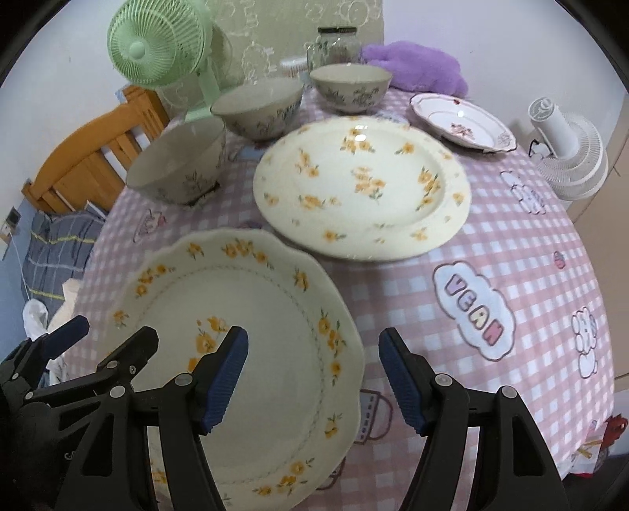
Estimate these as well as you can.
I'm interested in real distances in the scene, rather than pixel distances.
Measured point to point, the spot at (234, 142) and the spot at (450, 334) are 14.1 inches apart.
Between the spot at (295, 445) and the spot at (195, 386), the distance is 3.8 inches.
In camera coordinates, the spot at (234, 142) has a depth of 12.3 inches.
